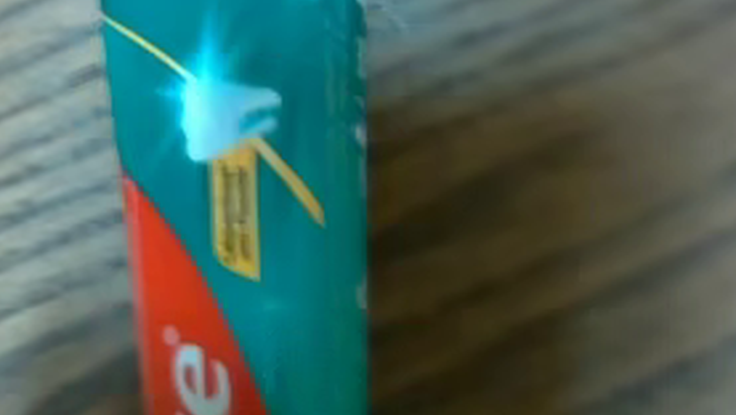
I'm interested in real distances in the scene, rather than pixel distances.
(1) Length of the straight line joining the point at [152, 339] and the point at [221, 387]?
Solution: The distance from the point at [152, 339] to the point at [221, 387] is 0.9 centimetres.
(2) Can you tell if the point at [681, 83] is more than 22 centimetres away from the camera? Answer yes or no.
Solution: no
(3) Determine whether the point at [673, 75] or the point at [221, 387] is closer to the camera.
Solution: Between the point at [673, 75] and the point at [221, 387], the lens is nearest to the point at [221, 387].
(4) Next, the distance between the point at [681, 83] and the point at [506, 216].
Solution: The straight-line distance between the point at [681, 83] and the point at [506, 216] is 2.2 centimetres.
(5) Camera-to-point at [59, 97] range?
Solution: From where the picture was taken, the point at [59, 97] is about 9.5 centimetres away.
